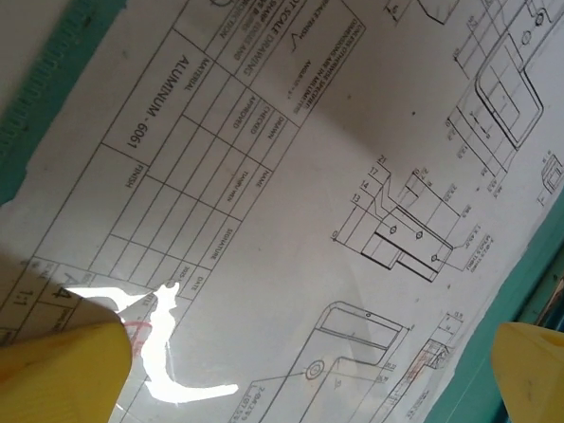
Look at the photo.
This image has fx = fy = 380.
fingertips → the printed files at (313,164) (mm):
47
